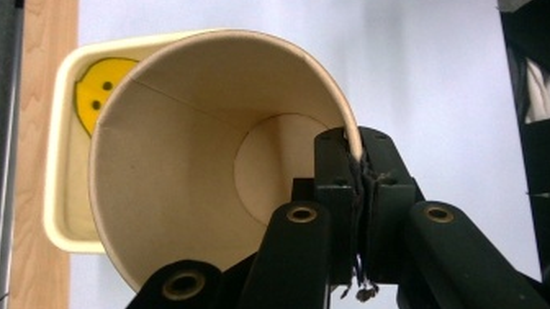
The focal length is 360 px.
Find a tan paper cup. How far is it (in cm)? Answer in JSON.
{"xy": [215, 115], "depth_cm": 17.6}
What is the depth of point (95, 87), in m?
0.294
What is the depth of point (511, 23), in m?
0.444
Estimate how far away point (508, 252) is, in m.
0.350
